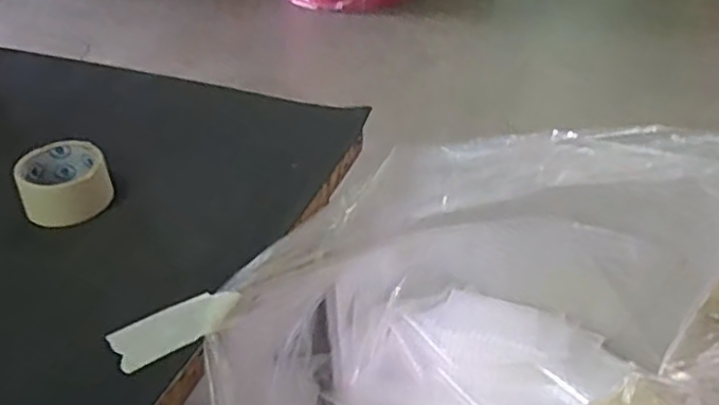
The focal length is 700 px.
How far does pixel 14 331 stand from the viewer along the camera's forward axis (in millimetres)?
601

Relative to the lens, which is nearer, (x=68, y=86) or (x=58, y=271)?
(x=58, y=271)

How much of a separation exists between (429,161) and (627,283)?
611 mm

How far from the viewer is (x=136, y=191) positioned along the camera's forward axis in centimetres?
74.3

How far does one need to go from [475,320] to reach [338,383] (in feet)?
1.092

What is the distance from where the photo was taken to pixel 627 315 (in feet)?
4.251

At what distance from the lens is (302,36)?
8.773ft

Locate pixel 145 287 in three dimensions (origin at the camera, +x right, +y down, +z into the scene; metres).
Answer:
(-0.200, 0.080, 0.655)

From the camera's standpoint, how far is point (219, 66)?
253.5 cm

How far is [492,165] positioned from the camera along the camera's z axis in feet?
2.885

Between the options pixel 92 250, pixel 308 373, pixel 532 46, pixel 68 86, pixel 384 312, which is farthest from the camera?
pixel 532 46

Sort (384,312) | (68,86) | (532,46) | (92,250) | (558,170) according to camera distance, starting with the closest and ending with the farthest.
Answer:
(92,250)
(558,170)
(68,86)
(384,312)
(532,46)

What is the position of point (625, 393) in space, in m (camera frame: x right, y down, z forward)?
(0.310, 0.223, 0.815)

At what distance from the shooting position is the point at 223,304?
2.049ft

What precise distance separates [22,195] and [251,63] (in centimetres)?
191.8

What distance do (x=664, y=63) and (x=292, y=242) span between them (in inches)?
79.90

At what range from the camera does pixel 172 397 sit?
1.910 feet

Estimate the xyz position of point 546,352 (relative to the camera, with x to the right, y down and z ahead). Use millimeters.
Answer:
(328, 261, 1219)

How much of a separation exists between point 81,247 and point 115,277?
0.060 meters

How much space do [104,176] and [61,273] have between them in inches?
4.51

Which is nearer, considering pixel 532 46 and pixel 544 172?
pixel 544 172

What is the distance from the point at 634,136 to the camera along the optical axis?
81.0 centimetres

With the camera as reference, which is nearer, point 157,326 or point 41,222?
point 157,326
